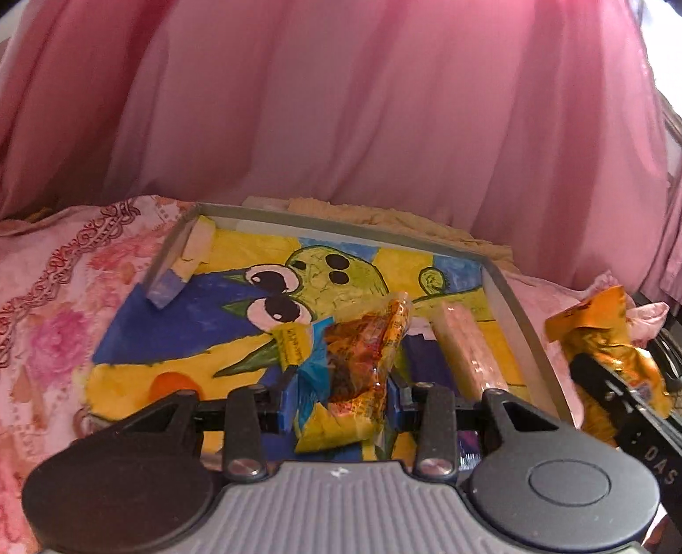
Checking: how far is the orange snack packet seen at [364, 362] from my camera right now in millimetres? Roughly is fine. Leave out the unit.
135

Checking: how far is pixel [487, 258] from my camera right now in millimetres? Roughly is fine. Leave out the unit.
384

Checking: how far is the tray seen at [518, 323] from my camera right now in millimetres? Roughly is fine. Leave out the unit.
309

